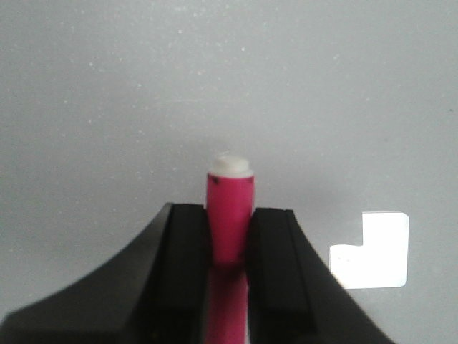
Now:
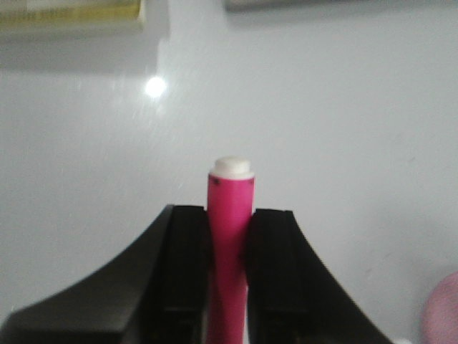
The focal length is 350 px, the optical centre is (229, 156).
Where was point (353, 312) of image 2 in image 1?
on the gripper
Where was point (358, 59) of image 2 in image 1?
out of view
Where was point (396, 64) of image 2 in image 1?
out of view
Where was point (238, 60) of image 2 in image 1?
out of view
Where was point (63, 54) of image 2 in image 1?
out of view
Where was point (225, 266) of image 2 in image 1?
moved
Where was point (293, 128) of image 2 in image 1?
out of view
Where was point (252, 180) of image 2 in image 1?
moved
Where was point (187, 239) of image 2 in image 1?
on the gripper
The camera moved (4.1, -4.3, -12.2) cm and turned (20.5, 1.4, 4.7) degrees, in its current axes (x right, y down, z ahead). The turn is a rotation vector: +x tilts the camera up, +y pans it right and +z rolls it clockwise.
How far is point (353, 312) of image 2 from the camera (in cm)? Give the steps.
In image 1: it moves with the camera, so can't triangulate
Depth ≈ 7.3 cm
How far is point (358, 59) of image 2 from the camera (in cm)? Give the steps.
In image 1: out of view, so can't triangulate
Depth ≈ 27.0 cm
